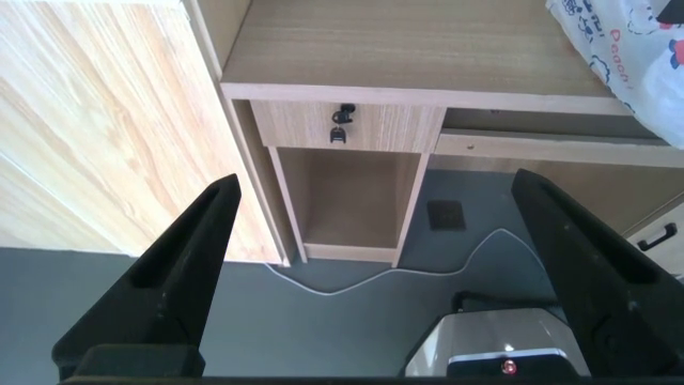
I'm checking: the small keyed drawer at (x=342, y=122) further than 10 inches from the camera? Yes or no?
yes
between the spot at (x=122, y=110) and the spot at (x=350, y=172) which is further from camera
the spot at (x=350, y=172)
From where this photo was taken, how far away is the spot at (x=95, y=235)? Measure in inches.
about 36.3 inches
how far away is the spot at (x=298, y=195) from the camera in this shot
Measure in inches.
about 34.1 inches
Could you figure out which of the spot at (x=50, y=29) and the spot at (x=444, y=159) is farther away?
the spot at (x=444, y=159)
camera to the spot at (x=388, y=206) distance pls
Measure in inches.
about 41.0 inches
